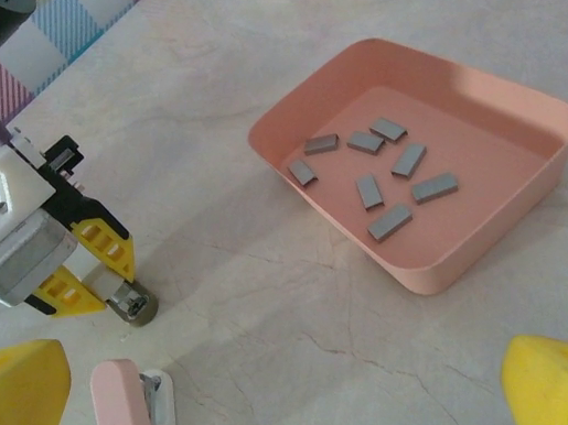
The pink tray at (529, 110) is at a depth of 248 millimeters.
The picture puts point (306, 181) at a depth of 322 millimeters.
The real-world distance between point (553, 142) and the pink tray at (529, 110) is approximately 23 millimeters.
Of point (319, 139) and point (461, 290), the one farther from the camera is point (319, 139).
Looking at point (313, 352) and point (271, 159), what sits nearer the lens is point (313, 352).
